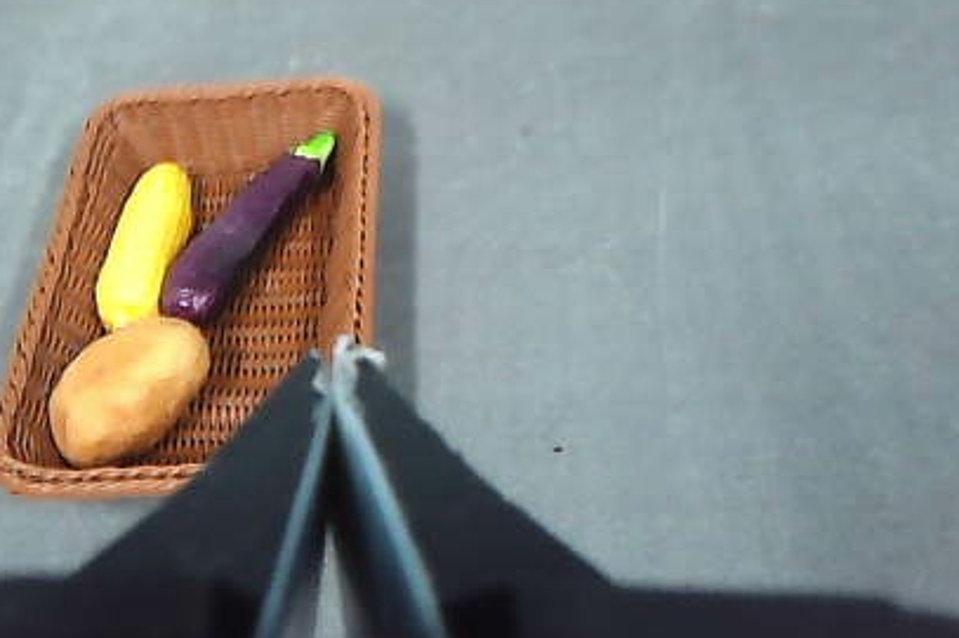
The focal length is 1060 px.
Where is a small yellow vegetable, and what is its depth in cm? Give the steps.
Position in the image: (151, 231)
Opposite edges: (114, 234), (173, 258)
Apparent size = sqrt((173 - 114)^2 + (258 - 234)^2) = 64 px
True size: about 3.8 cm
Depth = focal length * true size / apparent size = 1060 * 3.8 / 64 = 62.9 cm
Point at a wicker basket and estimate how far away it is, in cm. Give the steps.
Position in the image: (309, 290)
Opposite edges: (34, 287), (373, 287)
Apparent size = 373 - 34 = 339 px
True size: about 19.2 cm
Depth = focal length * true size / apparent size = 1060 * 19.2 / 339 = 60.0 cm
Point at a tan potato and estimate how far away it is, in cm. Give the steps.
Position in the image: (121, 396)
Opposite edges: (52, 429), (208, 351)
Apparent size = sqrt((208 - 52)^2 + (429 - 351)^2) = 174 px
True size: about 8.6 cm
Depth = focal length * true size / apparent size = 1060 * 8.6 / 174 = 52.4 cm
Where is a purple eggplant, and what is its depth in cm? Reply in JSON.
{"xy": [210, 267], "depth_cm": 60.0}
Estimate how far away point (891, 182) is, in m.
0.66
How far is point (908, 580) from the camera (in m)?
0.49
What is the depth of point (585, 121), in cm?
72.6
